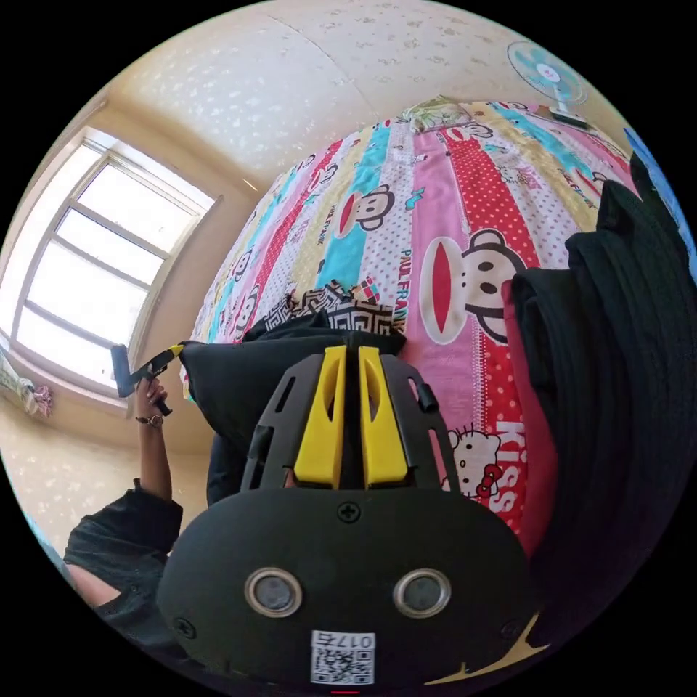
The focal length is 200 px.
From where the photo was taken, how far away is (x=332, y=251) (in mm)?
451

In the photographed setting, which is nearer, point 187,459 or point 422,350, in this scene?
point 422,350

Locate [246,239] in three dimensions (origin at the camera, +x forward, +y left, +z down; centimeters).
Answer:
(91.6, 55.6, -62.4)

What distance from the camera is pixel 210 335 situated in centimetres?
75.3

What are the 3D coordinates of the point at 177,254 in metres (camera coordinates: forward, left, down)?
(1.067, 1.265, -0.743)

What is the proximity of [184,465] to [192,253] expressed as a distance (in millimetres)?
1561

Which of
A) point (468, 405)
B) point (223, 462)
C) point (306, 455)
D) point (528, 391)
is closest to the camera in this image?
point (306, 455)

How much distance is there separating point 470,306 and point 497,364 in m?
0.088

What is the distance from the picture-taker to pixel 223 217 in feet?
4.088

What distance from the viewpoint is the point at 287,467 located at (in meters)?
0.060

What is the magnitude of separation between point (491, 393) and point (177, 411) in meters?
1.775

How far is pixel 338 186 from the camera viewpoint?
1.840ft

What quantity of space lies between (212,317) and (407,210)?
887 millimetres

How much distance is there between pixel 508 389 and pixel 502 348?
0.051 metres

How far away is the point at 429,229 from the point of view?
32.3 cm

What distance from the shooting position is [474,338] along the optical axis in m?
0.228

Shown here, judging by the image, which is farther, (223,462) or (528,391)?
(223,462)

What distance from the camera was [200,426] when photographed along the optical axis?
1.288 meters

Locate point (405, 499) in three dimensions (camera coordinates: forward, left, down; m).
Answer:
(0.046, -0.015, 0.040)

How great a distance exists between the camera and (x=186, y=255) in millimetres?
1113

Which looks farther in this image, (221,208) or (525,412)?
(221,208)

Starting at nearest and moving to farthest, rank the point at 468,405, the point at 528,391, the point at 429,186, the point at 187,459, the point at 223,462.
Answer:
the point at 528,391, the point at 468,405, the point at 429,186, the point at 223,462, the point at 187,459

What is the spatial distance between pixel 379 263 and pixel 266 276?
40.3 cm
